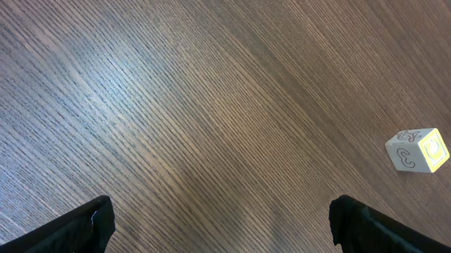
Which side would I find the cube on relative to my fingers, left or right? Hmm, right.
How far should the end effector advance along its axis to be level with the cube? Roughly 95 millimetres.
